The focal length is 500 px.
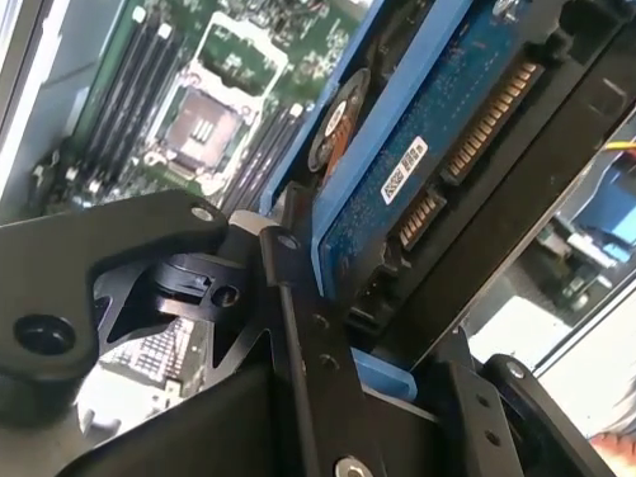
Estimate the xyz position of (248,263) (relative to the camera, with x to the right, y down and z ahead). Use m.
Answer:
(-0.015, 0.005, 0.107)

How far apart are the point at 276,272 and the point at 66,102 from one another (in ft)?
1.17

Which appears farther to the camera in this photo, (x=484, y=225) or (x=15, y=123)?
(x=15, y=123)

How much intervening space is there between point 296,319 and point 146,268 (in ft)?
0.10

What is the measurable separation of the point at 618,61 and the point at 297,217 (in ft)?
0.26

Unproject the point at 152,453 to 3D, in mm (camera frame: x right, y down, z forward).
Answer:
(-21, 27, 62)

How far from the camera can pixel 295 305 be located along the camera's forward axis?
0.294 ft

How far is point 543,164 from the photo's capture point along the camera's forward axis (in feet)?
0.29

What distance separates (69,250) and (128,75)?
1.257 ft

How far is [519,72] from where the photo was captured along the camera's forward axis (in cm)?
8.8

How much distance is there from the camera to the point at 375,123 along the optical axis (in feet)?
0.41

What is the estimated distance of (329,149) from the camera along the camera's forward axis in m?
0.16

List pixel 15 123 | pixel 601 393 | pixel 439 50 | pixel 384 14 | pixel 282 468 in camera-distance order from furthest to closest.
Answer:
pixel 601 393 → pixel 15 123 → pixel 384 14 → pixel 439 50 → pixel 282 468

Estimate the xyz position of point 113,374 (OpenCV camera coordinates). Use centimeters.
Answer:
(-15.3, 10.2, 37.2)

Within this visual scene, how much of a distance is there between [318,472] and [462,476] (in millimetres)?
28

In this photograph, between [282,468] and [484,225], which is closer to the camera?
[282,468]

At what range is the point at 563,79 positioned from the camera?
3.30 inches

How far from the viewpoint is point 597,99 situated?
0.08 meters

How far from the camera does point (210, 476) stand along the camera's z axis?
6.2 cm

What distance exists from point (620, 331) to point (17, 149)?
43.6cm

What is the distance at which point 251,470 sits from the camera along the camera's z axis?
0.07m

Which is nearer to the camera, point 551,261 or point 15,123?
point 15,123

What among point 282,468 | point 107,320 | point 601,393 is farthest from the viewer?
point 601,393
